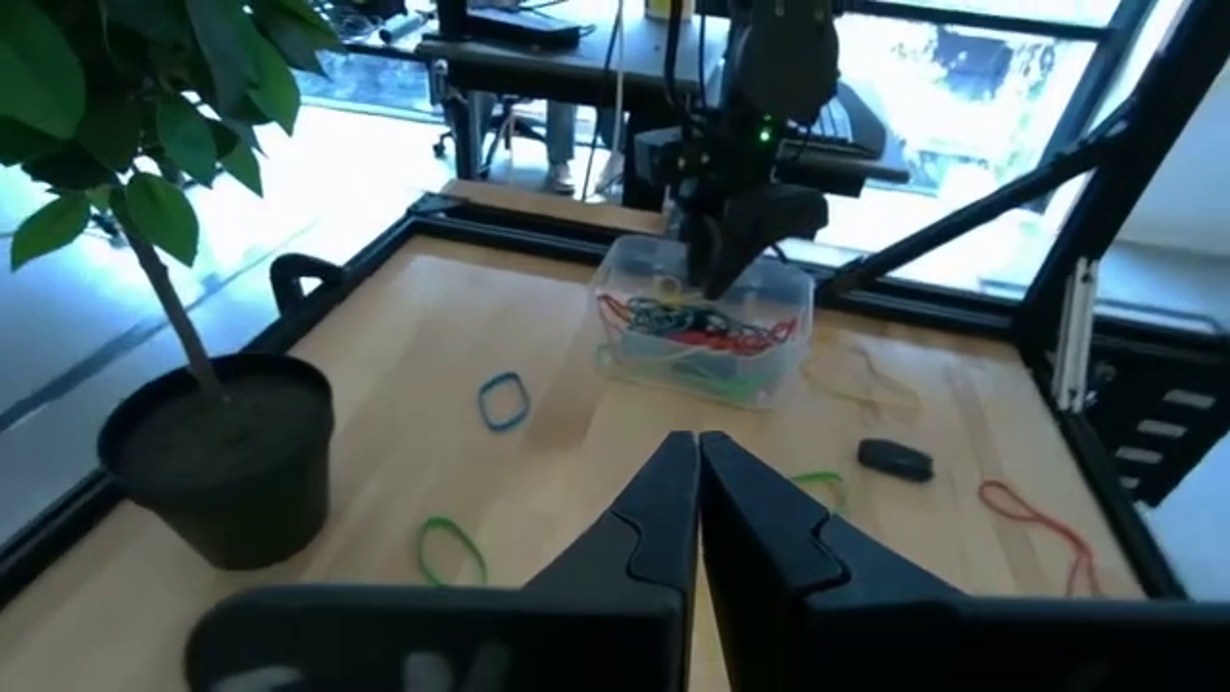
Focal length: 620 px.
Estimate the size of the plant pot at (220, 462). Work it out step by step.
True size ≈ 13.0 cm
Opposite edges: (216, 360), (216, 566)
Size in the image = 566 − 360 = 206 px
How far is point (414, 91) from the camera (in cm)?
355.9
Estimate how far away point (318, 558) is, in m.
0.406
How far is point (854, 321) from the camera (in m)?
0.697
